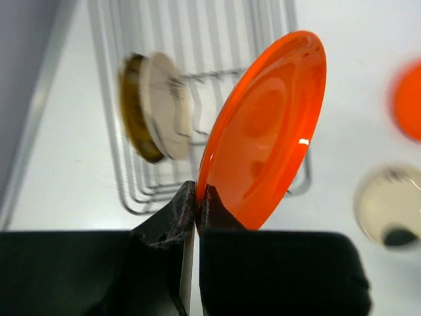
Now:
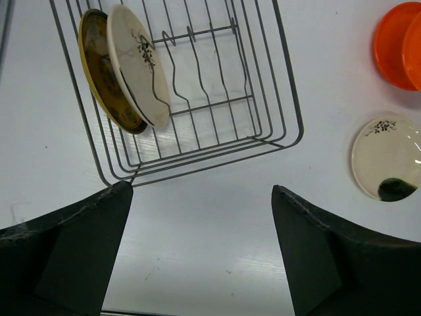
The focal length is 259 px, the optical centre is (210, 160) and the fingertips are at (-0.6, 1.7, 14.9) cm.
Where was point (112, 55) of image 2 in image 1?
[143, 93]
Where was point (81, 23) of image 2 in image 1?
[124, 68]
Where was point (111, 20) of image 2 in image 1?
[147, 65]
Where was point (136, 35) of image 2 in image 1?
[167, 74]
